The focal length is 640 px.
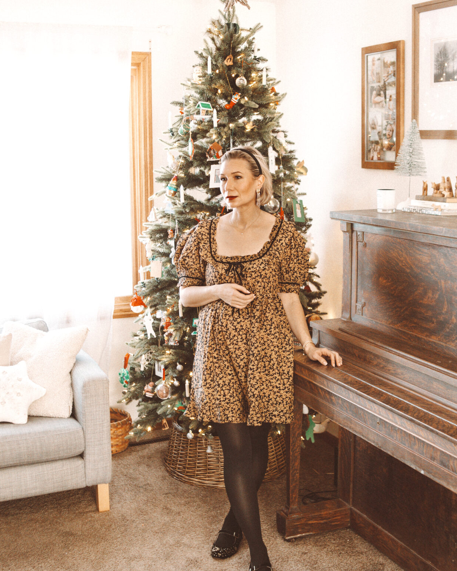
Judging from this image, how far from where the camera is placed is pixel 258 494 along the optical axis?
316 centimetres

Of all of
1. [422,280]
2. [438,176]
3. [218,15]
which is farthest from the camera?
[218,15]

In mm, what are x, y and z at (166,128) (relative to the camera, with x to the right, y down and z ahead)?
(-394, -996, 4039)

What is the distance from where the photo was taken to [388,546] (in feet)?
8.45

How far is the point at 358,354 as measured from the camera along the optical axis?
92.3 inches

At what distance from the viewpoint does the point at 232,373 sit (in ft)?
7.88

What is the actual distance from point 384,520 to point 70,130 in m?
2.70

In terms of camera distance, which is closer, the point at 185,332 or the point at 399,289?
the point at 399,289

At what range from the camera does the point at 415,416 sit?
1793 mm

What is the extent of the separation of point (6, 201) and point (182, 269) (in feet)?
5.47

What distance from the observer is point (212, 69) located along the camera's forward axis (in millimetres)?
3088

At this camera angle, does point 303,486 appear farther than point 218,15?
No

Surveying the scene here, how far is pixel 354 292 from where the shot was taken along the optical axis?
2.59 metres

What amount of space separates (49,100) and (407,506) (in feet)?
9.44

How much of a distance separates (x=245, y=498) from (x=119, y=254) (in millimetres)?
2133

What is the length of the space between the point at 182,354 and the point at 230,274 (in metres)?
0.93

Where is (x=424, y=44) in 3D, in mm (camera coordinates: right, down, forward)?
(860, -1057, 2770)

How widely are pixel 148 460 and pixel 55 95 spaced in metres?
2.17

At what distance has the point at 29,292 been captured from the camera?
3.82 meters

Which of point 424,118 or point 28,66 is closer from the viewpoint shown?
point 424,118

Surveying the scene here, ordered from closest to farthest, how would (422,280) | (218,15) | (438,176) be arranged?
1. (422,280)
2. (438,176)
3. (218,15)

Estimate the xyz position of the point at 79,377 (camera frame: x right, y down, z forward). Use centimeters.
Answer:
(-70, 44, 302)

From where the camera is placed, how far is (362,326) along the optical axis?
252cm
